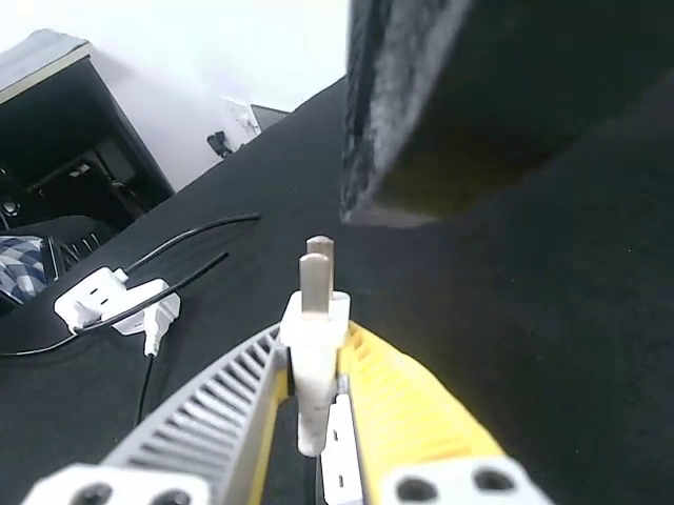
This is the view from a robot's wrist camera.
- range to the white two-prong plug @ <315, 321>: 11 cm.
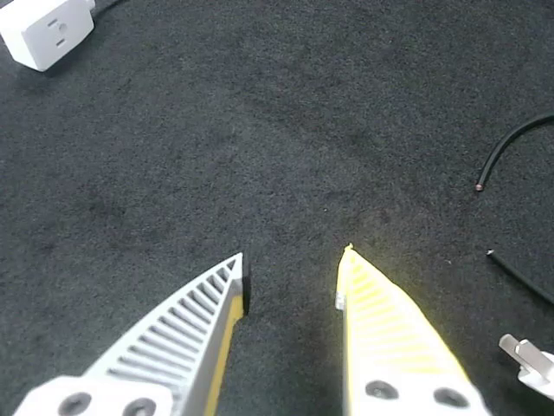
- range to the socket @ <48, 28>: 20 cm.
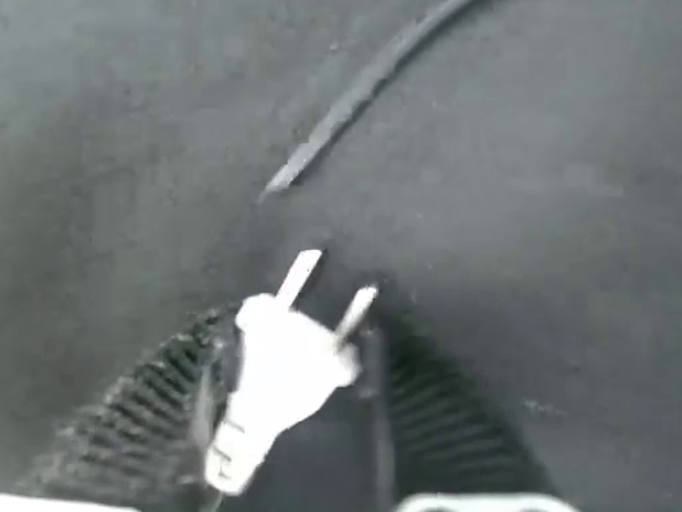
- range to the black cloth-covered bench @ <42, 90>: 11 cm.
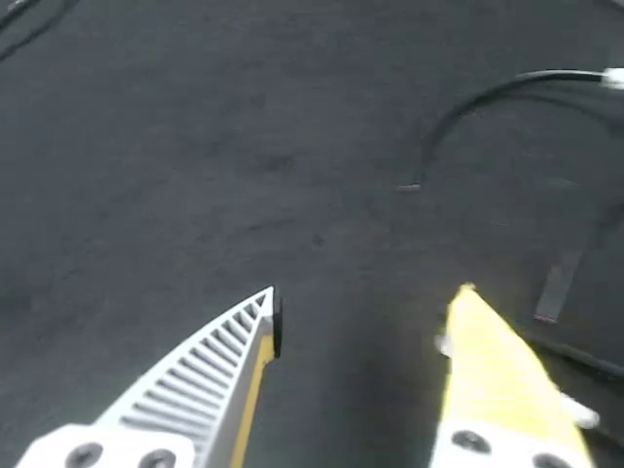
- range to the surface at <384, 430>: 16 cm.
